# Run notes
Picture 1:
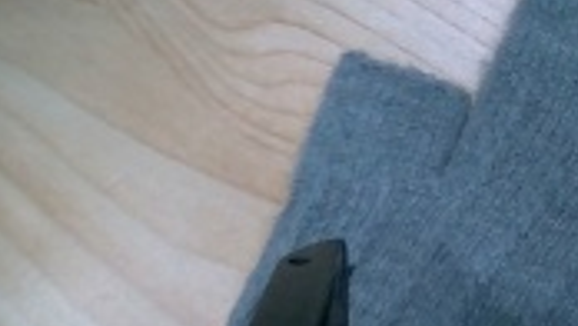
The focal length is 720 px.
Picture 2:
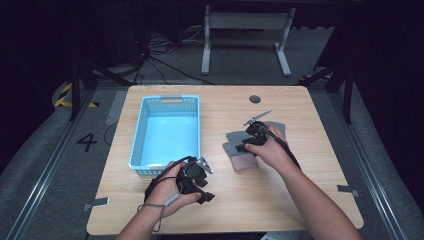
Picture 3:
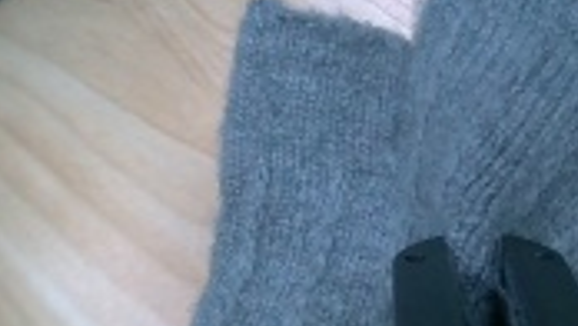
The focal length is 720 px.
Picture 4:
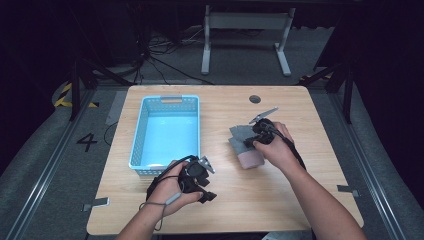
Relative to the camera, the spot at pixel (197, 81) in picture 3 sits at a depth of 20 centimetres.
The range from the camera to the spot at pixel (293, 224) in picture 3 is 14 centimetres.
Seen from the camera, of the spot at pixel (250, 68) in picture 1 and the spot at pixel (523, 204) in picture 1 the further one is the spot at pixel (250, 68) in picture 1.
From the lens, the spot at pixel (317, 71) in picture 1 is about 16 centimetres away.
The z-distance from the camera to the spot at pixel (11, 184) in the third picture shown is 20 centimetres.
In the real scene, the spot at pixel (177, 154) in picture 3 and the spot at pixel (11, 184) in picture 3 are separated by 4 centimetres, point to point.
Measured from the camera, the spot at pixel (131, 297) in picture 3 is 18 centimetres away.
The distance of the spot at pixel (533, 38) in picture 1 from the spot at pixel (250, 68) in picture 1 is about 6 centimetres.
